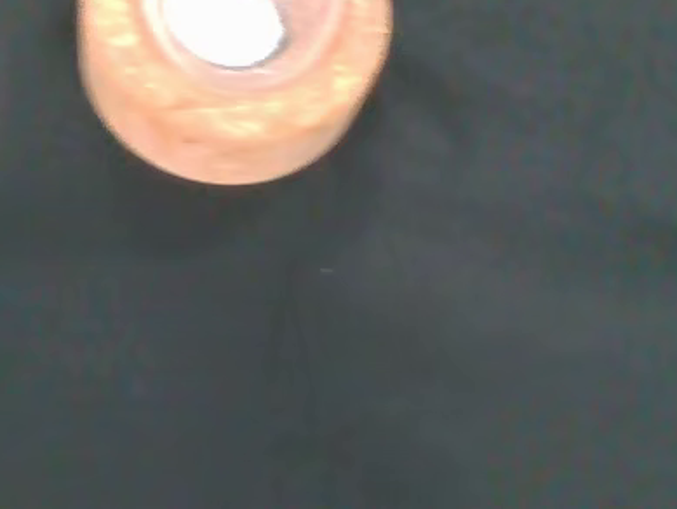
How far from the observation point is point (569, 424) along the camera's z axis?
28.6cm

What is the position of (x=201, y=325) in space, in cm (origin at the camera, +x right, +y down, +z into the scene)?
(-3.5, 1.8, 27.0)

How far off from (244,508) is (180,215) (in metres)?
0.077

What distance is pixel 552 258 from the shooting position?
30.0 cm

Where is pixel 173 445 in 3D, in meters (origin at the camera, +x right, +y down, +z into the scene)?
(-0.041, 0.047, 0.259)

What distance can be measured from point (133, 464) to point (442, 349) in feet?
0.283

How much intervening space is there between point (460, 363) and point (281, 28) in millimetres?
99

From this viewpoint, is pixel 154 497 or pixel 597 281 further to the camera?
pixel 597 281

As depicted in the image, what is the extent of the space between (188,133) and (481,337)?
9.6cm

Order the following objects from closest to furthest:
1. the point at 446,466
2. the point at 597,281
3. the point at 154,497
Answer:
the point at 154,497, the point at 446,466, the point at 597,281

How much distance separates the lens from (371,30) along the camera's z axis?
0.276 meters

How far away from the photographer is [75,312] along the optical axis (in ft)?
0.864

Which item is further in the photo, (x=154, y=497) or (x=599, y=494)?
(x=599, y=494)

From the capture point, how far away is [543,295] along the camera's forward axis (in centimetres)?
29.6

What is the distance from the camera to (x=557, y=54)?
1.056 feet

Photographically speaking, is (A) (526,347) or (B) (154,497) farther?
(A) (526,347)

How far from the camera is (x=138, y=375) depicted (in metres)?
0.262

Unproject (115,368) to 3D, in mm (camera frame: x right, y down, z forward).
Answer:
(-55, 28, 261)

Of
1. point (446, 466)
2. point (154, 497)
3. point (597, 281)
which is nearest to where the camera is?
point (154, 497)

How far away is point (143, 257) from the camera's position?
0.272 m

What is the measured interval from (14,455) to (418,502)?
100 millimetres

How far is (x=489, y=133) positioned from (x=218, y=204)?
3.24 inches

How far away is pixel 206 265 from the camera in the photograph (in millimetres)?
276
